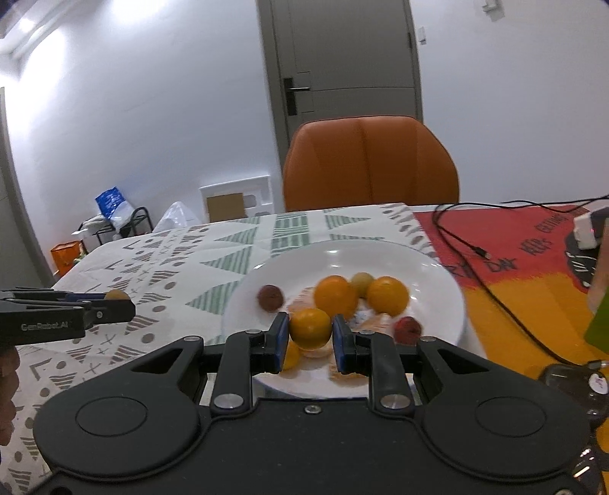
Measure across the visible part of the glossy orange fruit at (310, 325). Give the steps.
Physical span ≈ 2.0 cm
Opposite edges: (310, 308), (310, 350)
Apparent span = 350 - 308 = 42 px
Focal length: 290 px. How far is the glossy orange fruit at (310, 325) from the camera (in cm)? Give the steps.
Depth = focal length × physical span / apparent span = 290 × 2.0 / 42 = 13.8 cm
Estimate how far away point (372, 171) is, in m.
0.76
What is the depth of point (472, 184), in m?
1.10
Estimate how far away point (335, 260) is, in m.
0.32
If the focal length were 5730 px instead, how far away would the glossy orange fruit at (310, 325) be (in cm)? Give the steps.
Depth = focal length × physical span / apparent span = 5730 × 2.0 / 42 = 272.9 cm
